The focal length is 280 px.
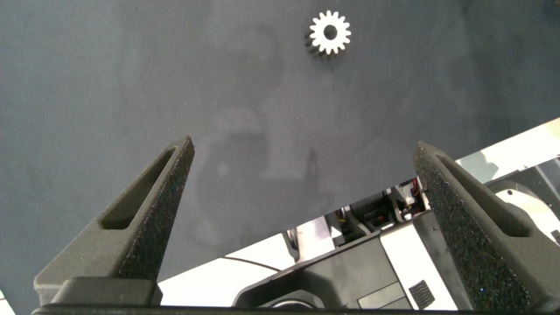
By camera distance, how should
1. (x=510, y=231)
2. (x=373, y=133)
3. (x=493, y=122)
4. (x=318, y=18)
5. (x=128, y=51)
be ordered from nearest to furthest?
(x=510, y=231)
(x=128, y=51)
(x=318, y=18)
(x=373, y=133)
(x=493, y=122)

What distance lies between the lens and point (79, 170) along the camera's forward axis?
0.945 feet

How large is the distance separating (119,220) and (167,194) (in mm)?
20

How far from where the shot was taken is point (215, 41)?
29.4cm

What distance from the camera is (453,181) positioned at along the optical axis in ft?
0.317

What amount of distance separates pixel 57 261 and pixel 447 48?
39.8cm

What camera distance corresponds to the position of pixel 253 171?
1.036ft

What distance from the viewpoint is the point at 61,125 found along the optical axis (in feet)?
0.923

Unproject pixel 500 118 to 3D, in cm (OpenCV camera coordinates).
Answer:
(27.8, -4.9, 35.5)

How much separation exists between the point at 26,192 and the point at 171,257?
0.158 metres

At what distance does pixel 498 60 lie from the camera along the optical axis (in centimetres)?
34.6

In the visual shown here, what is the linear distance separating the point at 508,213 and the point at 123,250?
0.358ft

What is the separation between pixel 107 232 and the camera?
0.242ft

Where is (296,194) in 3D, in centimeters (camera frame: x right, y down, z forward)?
(1.9, 4.3, 32.6)

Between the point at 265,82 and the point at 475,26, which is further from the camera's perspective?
the point at 475,26

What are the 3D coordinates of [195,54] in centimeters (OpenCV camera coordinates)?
(-8.7, -10.6, 29.3)

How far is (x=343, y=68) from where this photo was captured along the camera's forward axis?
1.042ft

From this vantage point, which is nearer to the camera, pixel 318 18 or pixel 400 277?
pixel 318 18

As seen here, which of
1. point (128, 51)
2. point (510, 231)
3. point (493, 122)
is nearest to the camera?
point (510, 231)

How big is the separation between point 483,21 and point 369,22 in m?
0.146

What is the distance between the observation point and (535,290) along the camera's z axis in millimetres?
65

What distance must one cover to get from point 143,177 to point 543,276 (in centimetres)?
11.3

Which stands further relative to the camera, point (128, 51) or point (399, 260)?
point (399, 260)
